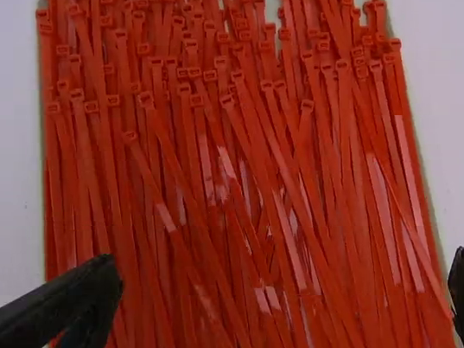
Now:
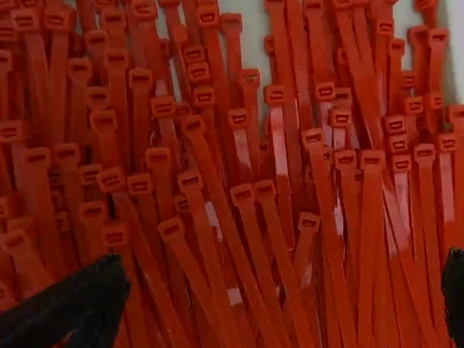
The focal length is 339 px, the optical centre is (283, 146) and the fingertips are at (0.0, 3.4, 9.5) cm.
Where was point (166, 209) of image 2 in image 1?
[224, 89]
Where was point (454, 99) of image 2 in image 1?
[392, 38]
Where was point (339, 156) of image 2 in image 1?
[323, 65]
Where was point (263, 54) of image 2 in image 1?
[277, 17]
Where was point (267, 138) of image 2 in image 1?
[280, 61]
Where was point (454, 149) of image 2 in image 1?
[393, 61]
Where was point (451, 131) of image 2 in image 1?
[390, 51]
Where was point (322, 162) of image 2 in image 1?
[313, 70]
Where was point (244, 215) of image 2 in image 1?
[268, 98]
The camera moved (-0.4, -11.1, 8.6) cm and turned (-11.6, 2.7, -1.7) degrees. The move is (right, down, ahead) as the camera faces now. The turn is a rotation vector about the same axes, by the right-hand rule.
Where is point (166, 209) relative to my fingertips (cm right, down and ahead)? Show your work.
In image 1: (224, 89)
Lens distortion: small
With the camera's turn undone = (224, 89) rotated by (11.6, -2.7, 1.7) degrees = (206, 12)
Disparity in y = 12 − 209 = -197 px
Pixels from centre = 12 − 146 = -134 px
Depth = (focal length × move down − pixels from centre × move ahead) ÷ disparity = (339 × (-11.1) − (-134) × 8.6) ÷ (-197) = (-3762.9 − (-1152.4)) ÷ (-197) = -2610.5 ÷ (-197) = 13.3 cm
Right of the camera = (x − centre x) × depth ÷ focal length = (166 − 283) × 13.3 ÷ 339 = -4.6 cm
Down from the camera = (y − centre y) × depth ÷ focal length = (209 − 146) × 13.3 ÷ 339 = 2.5 cm
Offset = (right, down, depth) − fingertips = (-4.6, 2.5, 13.3) − (0.0, 3.4, 9.5) = (-4.6, -0.9, 3.8) cm
Would the fingertips close on that exact spot? no
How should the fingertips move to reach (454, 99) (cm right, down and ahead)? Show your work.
In image 1: (392, 38)
Lens distortion: small
With the camera's turn undone = (392, 38) rotated by (11.6, -2.7, 1.7) degrees = (388, -38)
Disparity in y = -38 − 99 = -137 px
Pixels from centre = -38 − 146 = -184 px
Depth = (focal length × move down − pixels from centre × move ahead) ÷ disparity = (339 × (-11.1) − (-184) × 8.6) ÷ (-137) = (-3762.9 − (-1582.4)) ÷ (-137) = -2180.5 ÷ (-137) = 15.9 cm
Right of the camera = (x − centre x) × depth ÷ focal length = (454 − 283) × 15.9 ÷ 339 = 8.0 cm
Down from the camera = (y − centre y) × depth ÷ focal length = (99 − 146) × 15.9 ÷ 339 = -2.2 cm
Offset = (right, down, depth) − fingertips = (8.0, -2.2, 15.9) − (0.0, 3.4, 9.5) = (8.0, -5.6, 6.4) cm
Would the fingertips close on that exact spot? no
